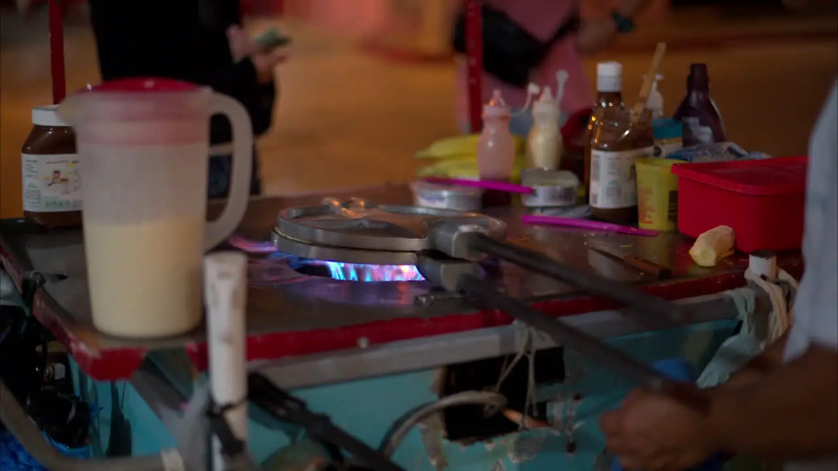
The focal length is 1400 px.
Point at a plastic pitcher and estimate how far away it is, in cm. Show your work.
Position in the image: (152, 199)
Edge pixels: (146, 335), (157, 79)
Size in the image = √((157 − 146)² + (335 − 79)²) = 256 px
True size ≈ 25.2 cm
Depth = focal length × true size ÷ size in the image = 1400 × 25.2 ÷ 256 = 137.8 cm
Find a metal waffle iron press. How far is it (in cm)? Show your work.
Position in the image: (460, 269)
Edge pixels: (289, 209), (705, 396)
Size in the image = √((705 − 289)² + (396 − 209)²) = 456 px
True size ≈ 51.6 cm
Depth = focal length × true size ÷ size in the image = 1400 × 51.6 ÷ 456 = 158.4 cm
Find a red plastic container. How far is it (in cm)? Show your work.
Position in the image: (746, 200)
Edge pixels: (679, 193), (802, 207)
Size in the image = √((802 − 679)² + (207 − 193)²) = 124 px
True size ≈ 15.5 cm
Depth = focal length × true size ÷ size in the image = 1400 × 15.5 ÷ 124 = 175.0 cm
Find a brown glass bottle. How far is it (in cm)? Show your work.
Position in the image: (601, 104)
Edge pixels: (585, 196), (615, 62)
Size in the image = √((615 − 585)² + (196 − 62)²) = 137 px
True size ≈ 19.5 cm
Depth = focal length × true size ÷ size in the image = 1400 × 19.5 ÷ 137 = 199.3 cm
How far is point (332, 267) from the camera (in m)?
1.660
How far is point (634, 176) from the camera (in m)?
1.902
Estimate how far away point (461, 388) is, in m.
1.514
